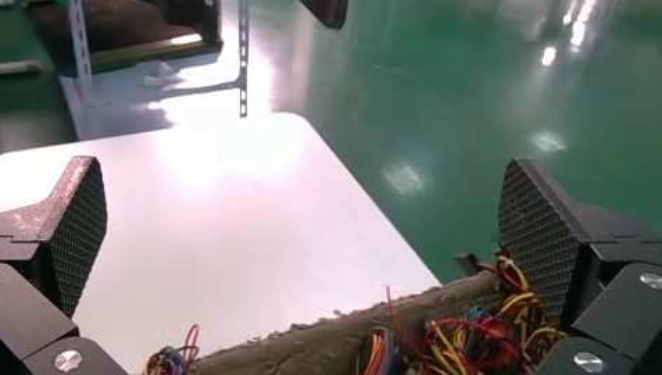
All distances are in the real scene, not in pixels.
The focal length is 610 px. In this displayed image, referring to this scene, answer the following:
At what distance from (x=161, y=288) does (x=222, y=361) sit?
0.401 m

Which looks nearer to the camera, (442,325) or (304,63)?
(442,325)

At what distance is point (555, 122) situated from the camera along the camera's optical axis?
7.751 ft

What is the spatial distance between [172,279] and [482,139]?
5.457 feet

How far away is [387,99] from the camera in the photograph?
7.879 ft

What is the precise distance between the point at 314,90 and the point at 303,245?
5.295 ft

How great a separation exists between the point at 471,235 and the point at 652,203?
643mm

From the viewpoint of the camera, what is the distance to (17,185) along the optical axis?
88.0 cm

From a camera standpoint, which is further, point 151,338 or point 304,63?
point 304,63

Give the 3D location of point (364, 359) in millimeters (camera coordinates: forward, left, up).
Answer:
(440, -22, -119)

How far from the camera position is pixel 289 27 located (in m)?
2.874

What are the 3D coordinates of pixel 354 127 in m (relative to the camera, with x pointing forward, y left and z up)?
(2.216, -0.080, 0.222)

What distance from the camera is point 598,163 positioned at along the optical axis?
2176 millimetres

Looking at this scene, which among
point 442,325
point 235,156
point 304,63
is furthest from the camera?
point 304,63

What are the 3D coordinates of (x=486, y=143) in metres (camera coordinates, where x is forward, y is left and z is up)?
(2.215, -0.543, 0.159)

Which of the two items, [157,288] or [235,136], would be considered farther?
[235,136]

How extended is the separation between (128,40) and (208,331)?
1.341 meters

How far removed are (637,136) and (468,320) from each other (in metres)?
2.173

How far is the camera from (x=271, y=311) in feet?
2.479

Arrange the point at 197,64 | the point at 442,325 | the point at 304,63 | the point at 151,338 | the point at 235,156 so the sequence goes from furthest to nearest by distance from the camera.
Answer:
1. the point at 304,63
2. the point at 197,64
3. the point at 235,156
4. the point at 151,338
5. the point at 442,325

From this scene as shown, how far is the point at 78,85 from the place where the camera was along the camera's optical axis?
5.144 feet

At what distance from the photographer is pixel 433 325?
1.421ft

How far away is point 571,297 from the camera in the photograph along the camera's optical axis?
0.122 meters
